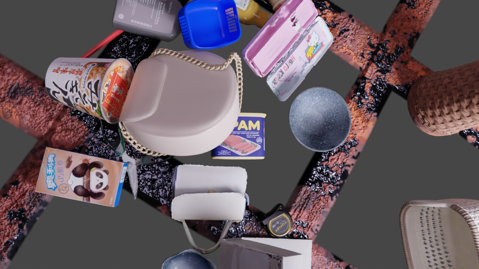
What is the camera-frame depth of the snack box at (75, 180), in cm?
65.9
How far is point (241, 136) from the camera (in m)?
0.681
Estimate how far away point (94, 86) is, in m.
0.586
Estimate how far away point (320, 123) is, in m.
0.709
